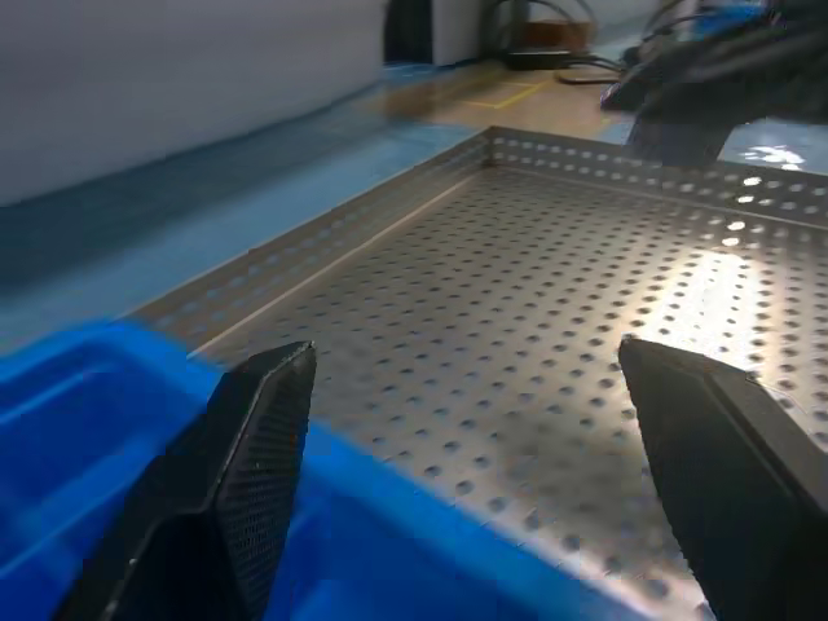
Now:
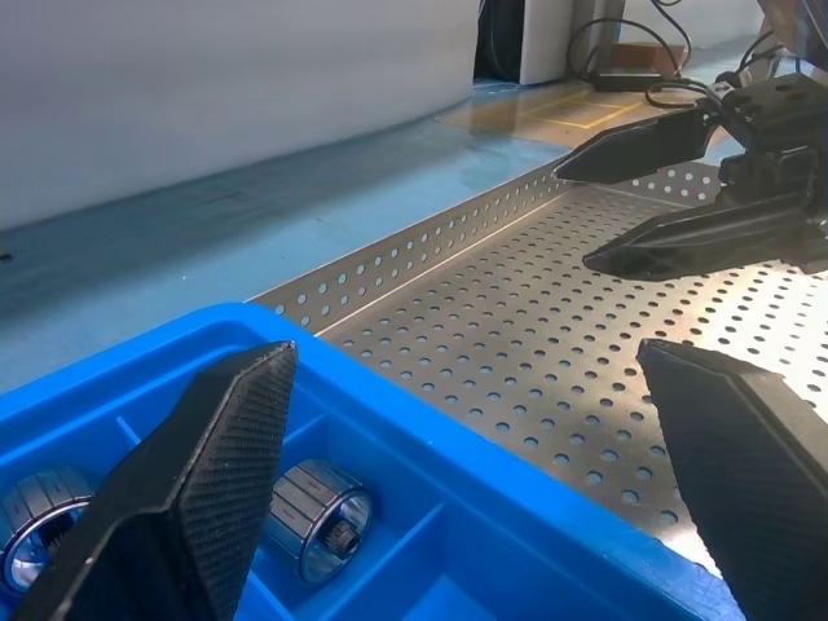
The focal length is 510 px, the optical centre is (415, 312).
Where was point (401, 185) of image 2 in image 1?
[308, 177]
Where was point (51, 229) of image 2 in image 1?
out of view
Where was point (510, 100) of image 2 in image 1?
[424, 82]
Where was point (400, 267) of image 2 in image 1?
[300, 263]
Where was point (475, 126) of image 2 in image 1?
[389, 110]
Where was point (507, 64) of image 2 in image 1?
[420, 45]
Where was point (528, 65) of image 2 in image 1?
[441, 46]
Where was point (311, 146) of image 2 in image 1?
[214, 140]
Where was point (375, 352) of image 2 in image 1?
hidden
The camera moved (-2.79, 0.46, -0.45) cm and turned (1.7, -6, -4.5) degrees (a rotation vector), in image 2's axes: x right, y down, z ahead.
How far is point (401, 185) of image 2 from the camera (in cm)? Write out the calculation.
Match in image 1: (308, 177)
Lens distortion: small
Corrected for the turn = (308, 177) rotated by (-1.7, 6, 4.5) degrees = (373, 189)
Parallax in x = 373 - 401 = -28 px
Pixels from centre = 373 - 415 = -42 px
Depth = (focal length × move right - pixels from centre × move ahead) / parallax = (510 × (-2.79) - (-42) × (-0.45)) / (-28) = (-1422.9 - 18.9) / (-28) = -1441.8 / (-28) = 51.5 cm
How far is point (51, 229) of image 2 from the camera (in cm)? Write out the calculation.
Match in image 1: out of view, so can't triangulate
Depth by eye ≈ 42.8 cm
